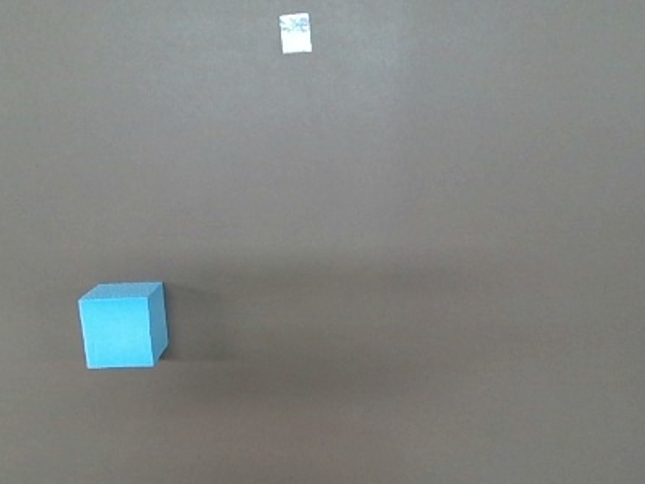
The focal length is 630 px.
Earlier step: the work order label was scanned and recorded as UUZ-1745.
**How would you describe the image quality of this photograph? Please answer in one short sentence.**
The image is somewhat soft and grainy, with muted lighting.

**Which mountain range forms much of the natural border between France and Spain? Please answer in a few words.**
The Pyrenees

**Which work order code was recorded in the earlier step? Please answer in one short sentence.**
The recorded work order code was UUZ-1745.

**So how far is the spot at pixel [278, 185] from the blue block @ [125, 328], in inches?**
7.1

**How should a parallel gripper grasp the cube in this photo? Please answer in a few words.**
By two opposite side faces, gently

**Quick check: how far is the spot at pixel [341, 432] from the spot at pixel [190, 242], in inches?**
9.2

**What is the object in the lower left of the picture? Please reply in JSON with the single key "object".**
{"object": "blue cube"}

